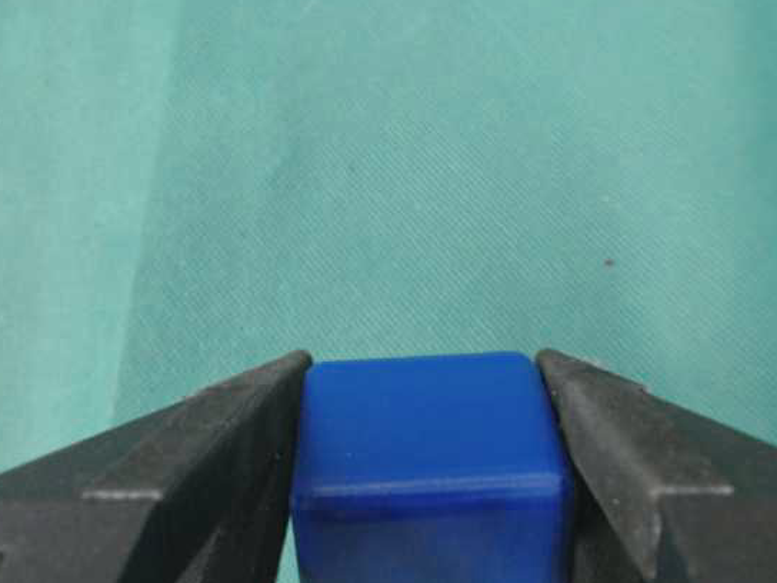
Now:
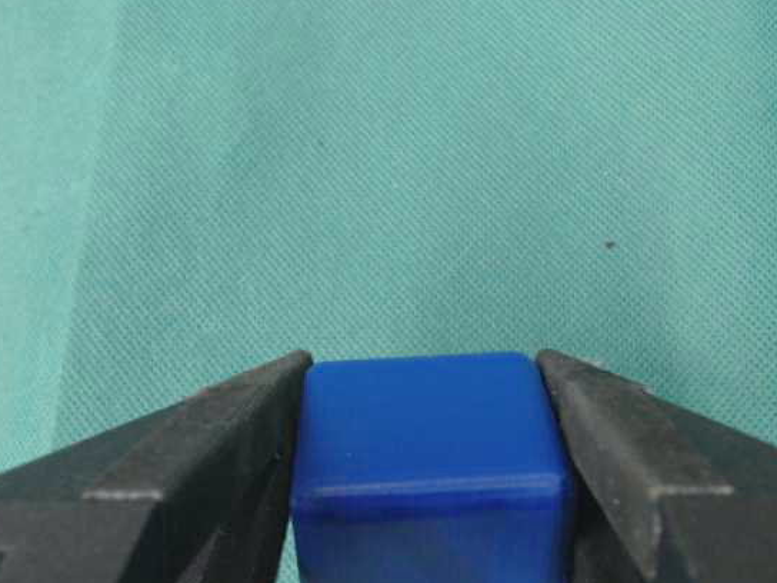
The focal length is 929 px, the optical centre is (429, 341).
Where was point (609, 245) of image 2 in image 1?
[608, 263]
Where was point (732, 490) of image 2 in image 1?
on the gripper
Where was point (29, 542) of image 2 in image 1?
on the gripper
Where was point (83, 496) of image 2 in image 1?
on the gripper
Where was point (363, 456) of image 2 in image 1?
moved
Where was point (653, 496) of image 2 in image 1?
on the gripper
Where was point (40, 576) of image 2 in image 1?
on the gripper
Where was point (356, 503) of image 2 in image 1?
moved
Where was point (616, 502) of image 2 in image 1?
on the gripper
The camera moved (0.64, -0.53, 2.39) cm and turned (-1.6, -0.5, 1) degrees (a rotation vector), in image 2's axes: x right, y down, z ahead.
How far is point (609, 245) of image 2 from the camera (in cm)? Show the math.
Match in image 1: (608, 263)
Lens distortion: small
Without the rotation = (608, 263) rotated by (1.6, 0.5, -1) degrees = (615, 233)
Disparity in y = 233 - 245 = -12 px
Pixels from centre = 233 - 341 = -108 px
Depth = (focal length × move down - pixels from centre × move ahead) / disparity = (929 × (-0.53) - (-108) × 2.39) / (-12) = (-492.37 - (-258.12)) / (-12) = -234.25 / (-12) = 19.5 cm
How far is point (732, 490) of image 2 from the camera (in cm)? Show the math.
Match in image 1: it moves with the camera, so can't triangulate
Depth by eye ≈ 9.0 cm
